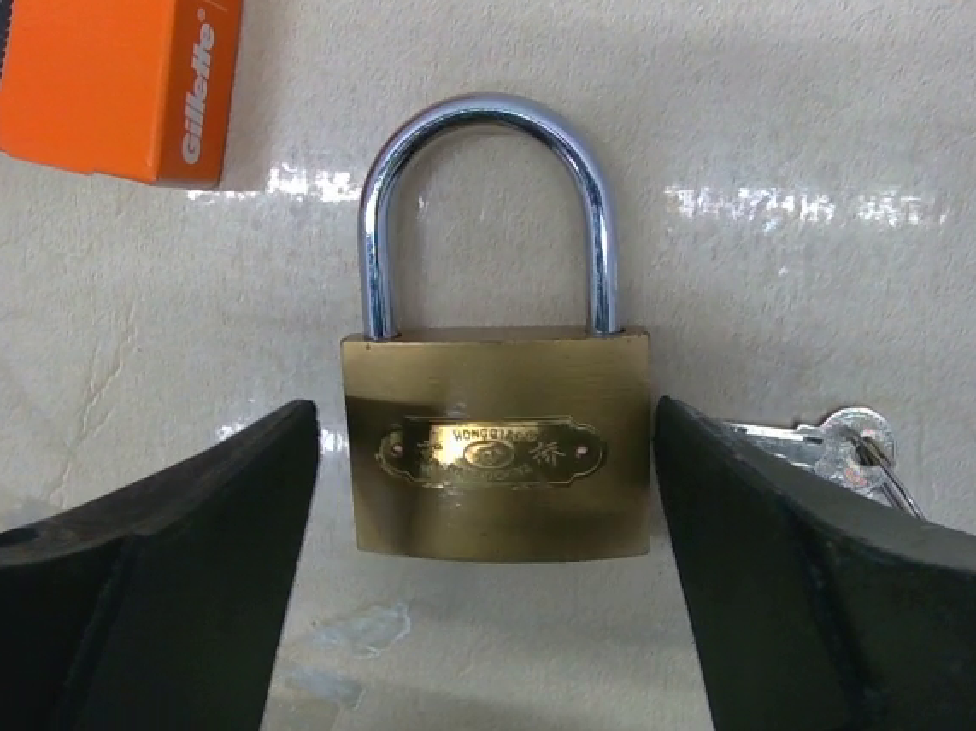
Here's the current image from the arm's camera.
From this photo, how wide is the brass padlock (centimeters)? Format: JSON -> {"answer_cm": 5.9}
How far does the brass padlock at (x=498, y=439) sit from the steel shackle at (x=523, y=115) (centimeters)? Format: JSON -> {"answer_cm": 6.7}
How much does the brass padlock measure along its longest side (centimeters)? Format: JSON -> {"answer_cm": 9.9}
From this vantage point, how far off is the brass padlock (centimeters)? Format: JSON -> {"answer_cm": 14.2}
